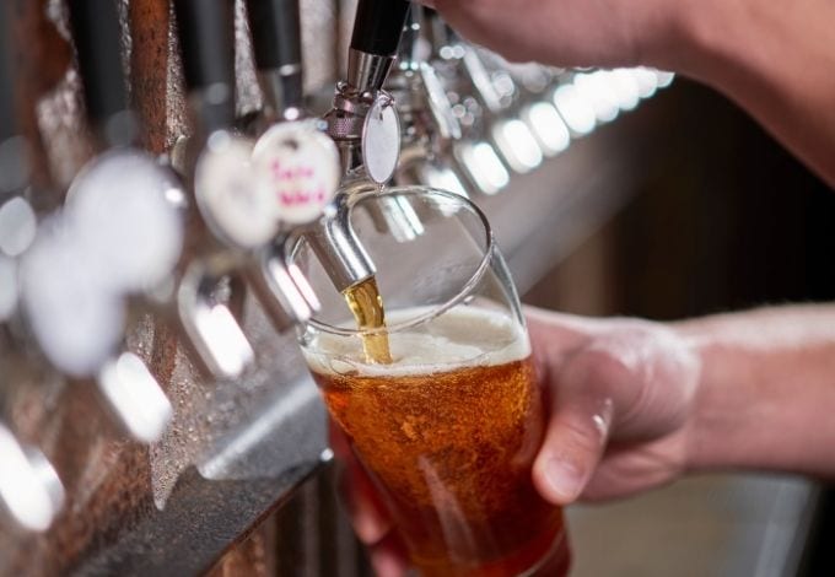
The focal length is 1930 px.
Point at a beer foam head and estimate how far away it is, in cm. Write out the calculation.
Pixel: (427, 345)
Edges: (305, 355), (526, 335)
Size in the image = √((526 − 305)² + (355 − 335)²) = 222 px
Real size ≈ 8.2 cm
Depth = focal length × real size ÷ size in the image = 1930 × 8.2 ÷ 222 = 71.3 cm
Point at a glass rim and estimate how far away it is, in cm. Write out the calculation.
Pixel: (431, 308)
Edges: (357, 335), (473, 203)
Size in the image = √((473 − 357)² + (335 − 203)²) = 176 px
Real size ≈ 6.6 cm
Depth = focal length × real size ÷ size in the image = 1930 × 6.6 ÷ 176 = 72.4 cm
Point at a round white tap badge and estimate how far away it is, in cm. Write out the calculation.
Pixel: (233, 193)
Edges: (211, 135), (254, 247)
Size in the image = √((254 − 211)² + (247 − 135)²) = 120 px
Real size ≈ 4.6 cm
Depth = focal length × real size ÷ size in the image = 1930 × 4.6 ÷ 120 = 74.0 cm
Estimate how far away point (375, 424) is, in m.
0.72
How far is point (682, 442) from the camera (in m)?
0.97
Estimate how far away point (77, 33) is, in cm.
68.7
